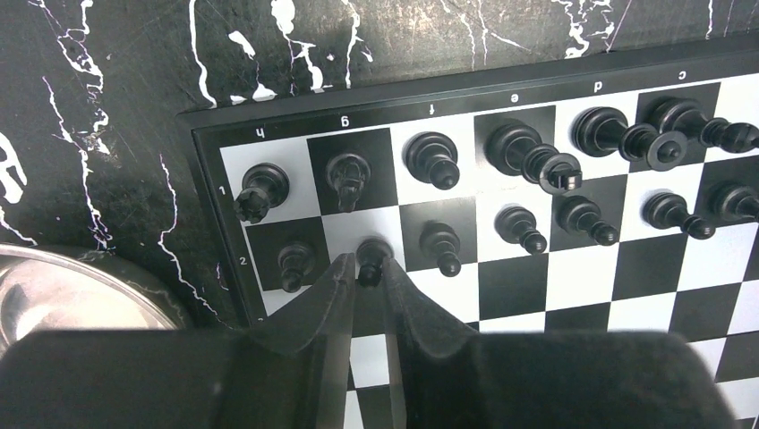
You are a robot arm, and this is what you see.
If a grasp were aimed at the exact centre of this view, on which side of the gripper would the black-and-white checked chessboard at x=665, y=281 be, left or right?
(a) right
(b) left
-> a
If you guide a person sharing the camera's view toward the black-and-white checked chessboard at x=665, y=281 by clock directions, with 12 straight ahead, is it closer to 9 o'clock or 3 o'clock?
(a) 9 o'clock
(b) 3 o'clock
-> b
